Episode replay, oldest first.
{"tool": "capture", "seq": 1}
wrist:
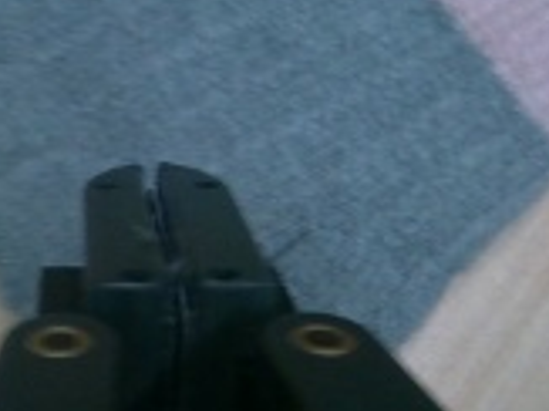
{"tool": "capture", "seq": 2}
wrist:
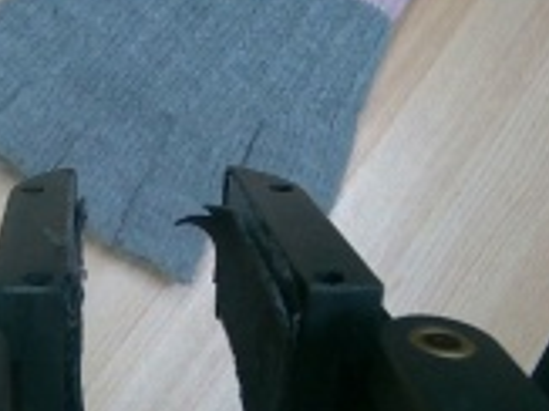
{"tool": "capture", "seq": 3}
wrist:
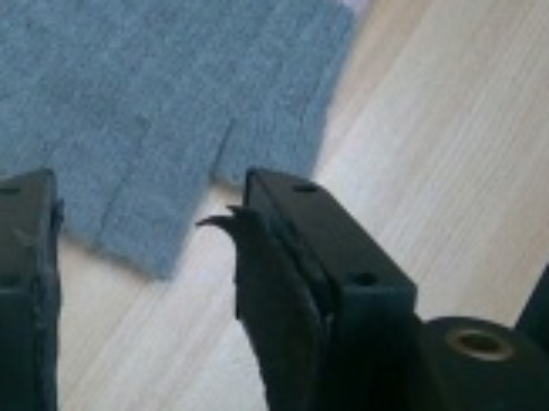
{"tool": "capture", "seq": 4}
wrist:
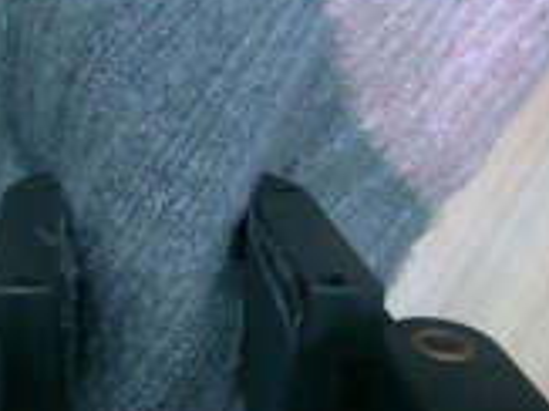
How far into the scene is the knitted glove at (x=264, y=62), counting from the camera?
Around 0.108 m
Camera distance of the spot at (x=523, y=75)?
Around 0.146 m
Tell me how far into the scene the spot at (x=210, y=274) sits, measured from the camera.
Around 0.102 m
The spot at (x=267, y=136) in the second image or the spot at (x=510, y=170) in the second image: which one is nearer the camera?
The spot at (x=267, y=136) in the second image
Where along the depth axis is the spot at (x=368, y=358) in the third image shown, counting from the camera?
Around 0.084 m
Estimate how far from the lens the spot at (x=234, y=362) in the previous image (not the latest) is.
Around 0.217 m
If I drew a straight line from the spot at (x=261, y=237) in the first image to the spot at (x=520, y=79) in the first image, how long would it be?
Around 0.068 m
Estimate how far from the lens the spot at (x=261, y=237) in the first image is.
Around 0.136 m
